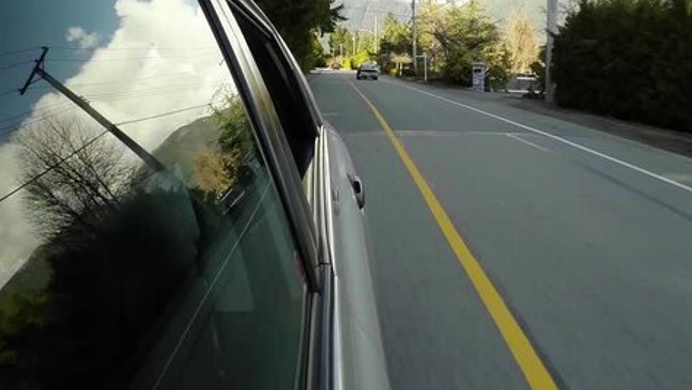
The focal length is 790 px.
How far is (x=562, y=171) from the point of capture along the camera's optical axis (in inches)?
441

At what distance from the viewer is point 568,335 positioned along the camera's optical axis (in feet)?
15.4

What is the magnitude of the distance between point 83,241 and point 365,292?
1.51 meters

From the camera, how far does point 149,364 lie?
1.09 meters

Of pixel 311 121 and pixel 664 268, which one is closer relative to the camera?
pixel 311 121

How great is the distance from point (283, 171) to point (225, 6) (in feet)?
1.57

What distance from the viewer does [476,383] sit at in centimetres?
399

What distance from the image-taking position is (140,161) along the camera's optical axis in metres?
1.30

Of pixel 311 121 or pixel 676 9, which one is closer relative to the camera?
pixel 311 121

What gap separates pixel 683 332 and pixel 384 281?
80.6 inches

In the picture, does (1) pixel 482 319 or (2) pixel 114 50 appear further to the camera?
(1) pixel 482 319

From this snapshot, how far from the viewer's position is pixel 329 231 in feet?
8.43

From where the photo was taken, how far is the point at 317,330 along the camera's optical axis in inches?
68.8

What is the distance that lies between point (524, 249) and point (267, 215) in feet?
16.8

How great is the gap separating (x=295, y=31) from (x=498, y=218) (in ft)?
78.8

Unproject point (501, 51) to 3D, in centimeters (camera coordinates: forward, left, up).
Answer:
(6121, -1213, 1116)

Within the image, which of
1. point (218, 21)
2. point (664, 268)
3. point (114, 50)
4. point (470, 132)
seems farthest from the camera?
point (470, 132)

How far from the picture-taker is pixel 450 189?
9704mm

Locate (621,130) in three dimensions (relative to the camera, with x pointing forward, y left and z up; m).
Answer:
(18.81, -6.61, 1.54)

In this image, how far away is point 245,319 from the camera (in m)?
1.51

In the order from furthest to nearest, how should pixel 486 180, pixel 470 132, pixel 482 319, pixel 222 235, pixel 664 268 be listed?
pixel 470 132
pixel 486 180
pixel 664 268
pixel 482 319
pixel 222 235

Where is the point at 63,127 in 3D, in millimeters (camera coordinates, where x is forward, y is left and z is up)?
(1067, 377, 90)

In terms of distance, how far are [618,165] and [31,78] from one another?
11876 mm
